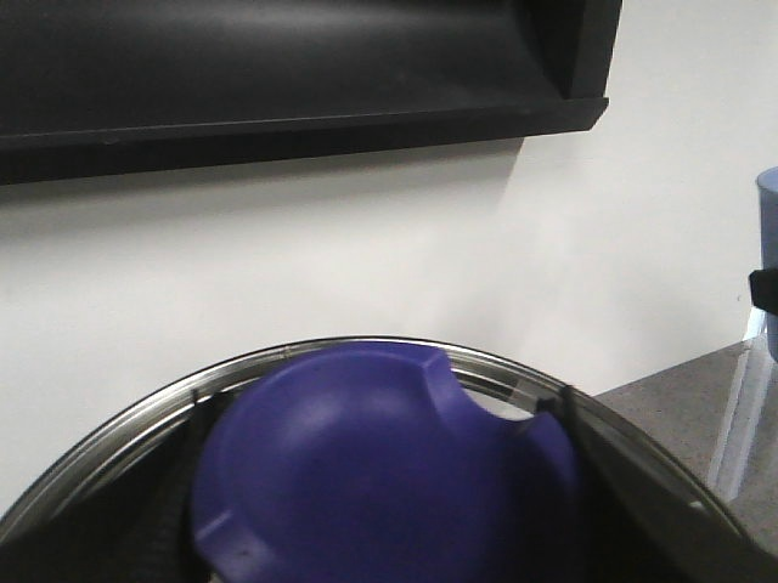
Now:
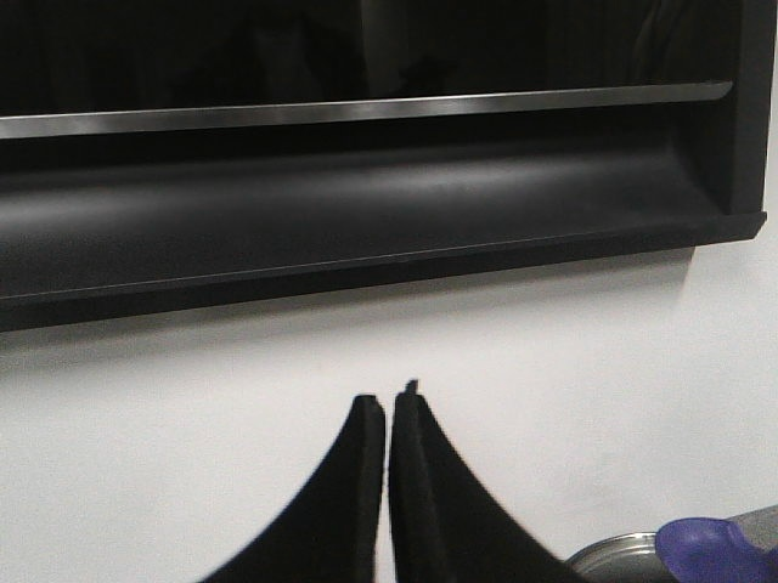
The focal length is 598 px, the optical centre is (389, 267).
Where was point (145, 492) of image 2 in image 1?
out of view
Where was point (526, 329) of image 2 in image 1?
[323, 236]
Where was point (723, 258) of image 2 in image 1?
[553, 150]
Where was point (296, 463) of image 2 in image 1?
out of view
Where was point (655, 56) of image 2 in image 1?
out of view
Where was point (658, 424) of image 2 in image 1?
[468, 336]
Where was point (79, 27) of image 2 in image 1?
out of view
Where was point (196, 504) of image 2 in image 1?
out of view
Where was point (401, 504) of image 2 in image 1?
on the gripper
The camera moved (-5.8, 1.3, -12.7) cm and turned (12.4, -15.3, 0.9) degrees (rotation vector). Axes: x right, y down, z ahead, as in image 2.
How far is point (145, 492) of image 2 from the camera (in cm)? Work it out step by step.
Same point in image 1: out of view, so can't triangulate
Depth by eye ≈ 47.0 cm
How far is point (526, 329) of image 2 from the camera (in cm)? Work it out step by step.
Same point in image 1: (323, 236)
Lens distortion: small
Corrected for the turn = (323, 236) rotated by (-12.4, 15.3, -0.9) degrees = (485, 367)
Shift in x = 485 − 526 = -41 px
Pixels from centre = 485 − 389 = 96 px
Depth = (focal length × move right − pixels from centre × move ahead) / shift = (598 × (-5.8) − 96 × (-12.7)) / (-41) = (-3468.4 − (-1219.2)) / (-41) = -2249.2 / (-41) = 54.9 cm
